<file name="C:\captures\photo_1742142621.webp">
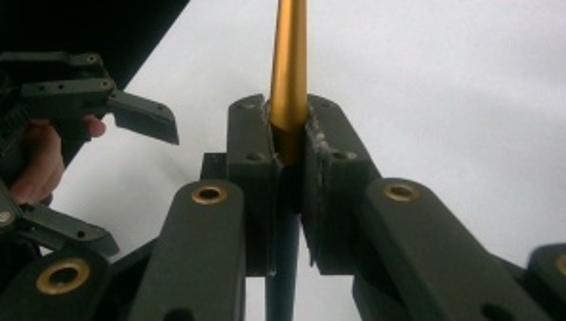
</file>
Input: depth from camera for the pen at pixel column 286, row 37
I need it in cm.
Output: 10.0 cm
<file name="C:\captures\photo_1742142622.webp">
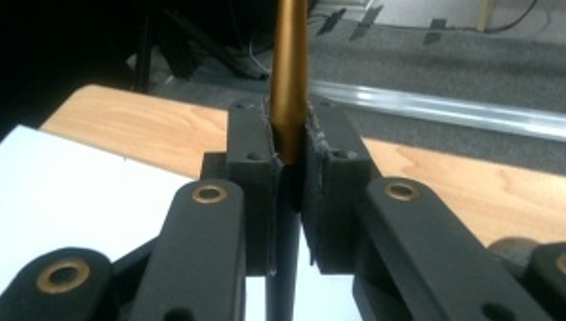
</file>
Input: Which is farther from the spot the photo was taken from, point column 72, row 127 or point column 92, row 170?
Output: Point column 72, row 127
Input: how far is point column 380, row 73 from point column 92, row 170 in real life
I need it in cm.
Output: 115.4 cm
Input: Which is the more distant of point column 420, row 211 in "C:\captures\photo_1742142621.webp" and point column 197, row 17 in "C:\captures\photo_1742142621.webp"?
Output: Point column 197, row 17 in "C:\captures\photo_1742142621.webp"
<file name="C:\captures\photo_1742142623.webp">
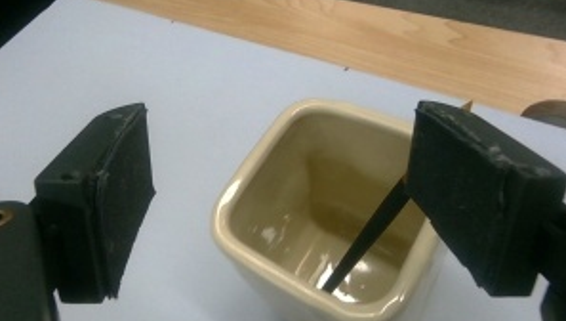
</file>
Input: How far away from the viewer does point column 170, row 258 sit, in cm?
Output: 27.9 cm
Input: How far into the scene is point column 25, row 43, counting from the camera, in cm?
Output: 46.0 cm
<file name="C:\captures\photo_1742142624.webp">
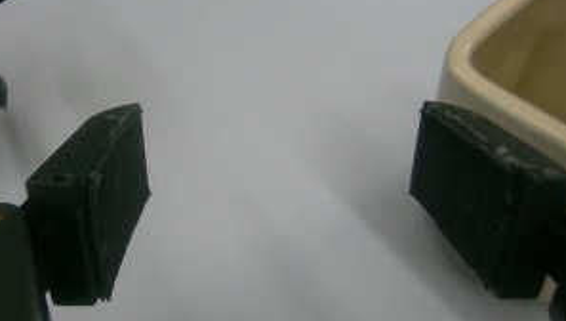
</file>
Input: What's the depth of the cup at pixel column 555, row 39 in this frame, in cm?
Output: 17.6 cm
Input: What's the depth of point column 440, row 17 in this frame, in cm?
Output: 29.3 cm
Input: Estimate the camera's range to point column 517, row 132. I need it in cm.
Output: 12.3 cm
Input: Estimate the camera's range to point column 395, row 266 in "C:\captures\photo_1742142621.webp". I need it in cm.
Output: 6.7 cm
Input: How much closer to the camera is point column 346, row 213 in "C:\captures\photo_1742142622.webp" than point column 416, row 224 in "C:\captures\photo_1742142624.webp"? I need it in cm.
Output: 13.4 cm
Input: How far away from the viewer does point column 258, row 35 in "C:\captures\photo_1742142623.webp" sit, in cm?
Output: 41.7 cm
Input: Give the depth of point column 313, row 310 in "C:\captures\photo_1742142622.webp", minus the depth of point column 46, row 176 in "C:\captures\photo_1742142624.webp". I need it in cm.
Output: 21.3 cm
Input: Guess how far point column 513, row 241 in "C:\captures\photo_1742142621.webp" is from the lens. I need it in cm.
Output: 16.4 cm
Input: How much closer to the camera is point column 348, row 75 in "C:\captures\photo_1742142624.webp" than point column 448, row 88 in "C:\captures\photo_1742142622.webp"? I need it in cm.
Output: 101.6 cm
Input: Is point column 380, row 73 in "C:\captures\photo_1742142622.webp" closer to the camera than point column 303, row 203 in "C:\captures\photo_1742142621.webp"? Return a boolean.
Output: False
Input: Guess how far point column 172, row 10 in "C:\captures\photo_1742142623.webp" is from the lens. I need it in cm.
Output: 47.1 cm
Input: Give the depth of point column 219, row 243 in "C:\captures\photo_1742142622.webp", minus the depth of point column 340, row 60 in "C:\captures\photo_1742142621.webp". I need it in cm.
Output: -20.7 cm
